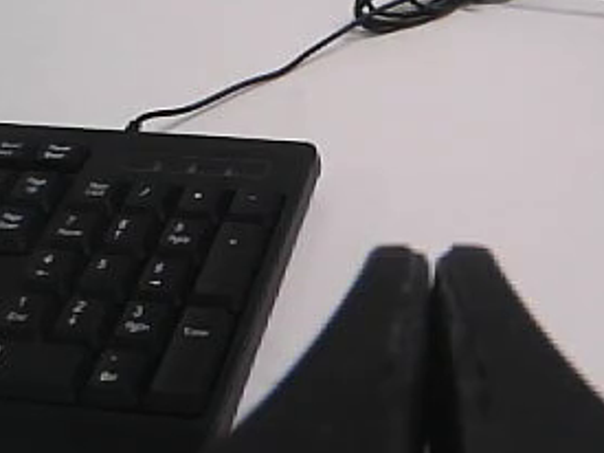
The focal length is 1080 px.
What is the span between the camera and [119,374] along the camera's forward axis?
0.337 metres

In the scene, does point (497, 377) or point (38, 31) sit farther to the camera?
point (38, 31)

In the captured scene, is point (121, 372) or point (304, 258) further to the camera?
point (304, 258)

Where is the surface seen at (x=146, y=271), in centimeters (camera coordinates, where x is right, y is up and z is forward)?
(-5.0, -1.4, 36.7)

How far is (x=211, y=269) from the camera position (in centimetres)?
36.5

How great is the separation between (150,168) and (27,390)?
0.335ft

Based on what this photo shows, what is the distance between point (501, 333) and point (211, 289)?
0.268 metres

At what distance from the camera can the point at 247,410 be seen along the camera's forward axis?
0.349 m

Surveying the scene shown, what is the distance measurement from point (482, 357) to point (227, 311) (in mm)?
265

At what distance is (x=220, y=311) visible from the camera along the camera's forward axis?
0.351 meters

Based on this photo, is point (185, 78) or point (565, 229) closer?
point (565, 229)

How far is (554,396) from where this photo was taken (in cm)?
8.3

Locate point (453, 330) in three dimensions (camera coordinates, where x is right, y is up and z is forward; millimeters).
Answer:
(13, -9, 96)

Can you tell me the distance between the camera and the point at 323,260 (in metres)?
0.399

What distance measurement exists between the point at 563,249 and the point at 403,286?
0.986 feet

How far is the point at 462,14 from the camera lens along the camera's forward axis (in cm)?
52.6

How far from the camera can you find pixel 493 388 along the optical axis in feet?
0.279

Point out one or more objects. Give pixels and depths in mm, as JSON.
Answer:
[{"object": "keyboard", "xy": [3, 278], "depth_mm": 375}]
